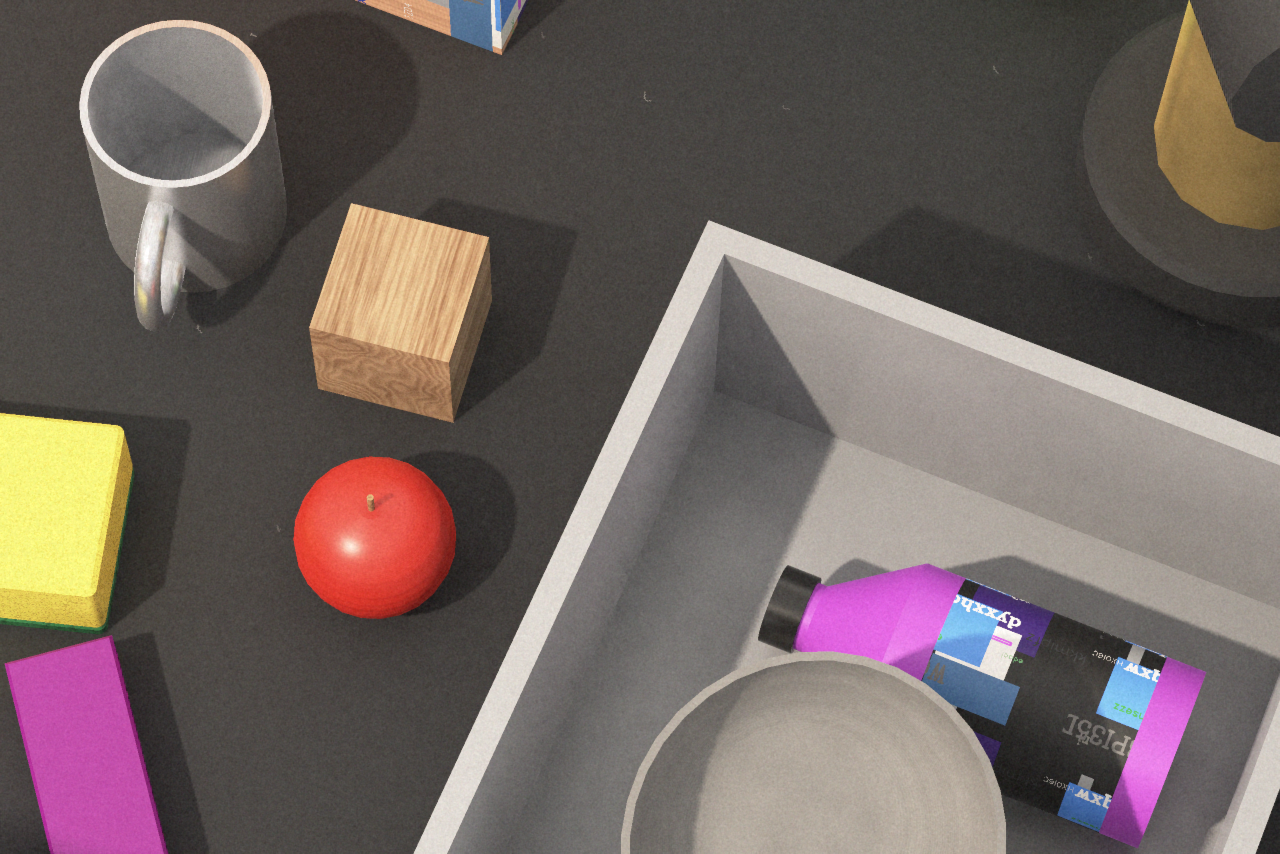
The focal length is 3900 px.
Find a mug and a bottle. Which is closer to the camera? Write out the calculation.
Mug: pixel (182, 131), depth ≈ 154.7 cm
Bottle: pixel (1013, 683), depth ≈ 138.7 cm
Depths: 138.7 < 154.7
Closer: bottle
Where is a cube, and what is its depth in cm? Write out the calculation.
Position in the image: (401, 312)
Edges: (377, 403), (424, 221)
Apparent span = sqrt((424 - 377)^2 + (403 - 221)^2) = 188 px
True span ≈ 7.5 cm
Distance = focal length * true span / apparent span = 3900 * 7.5 / 188 = 155.6 cm
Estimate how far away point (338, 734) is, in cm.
145.1
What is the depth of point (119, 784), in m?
1.415
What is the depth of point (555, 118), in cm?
155.9
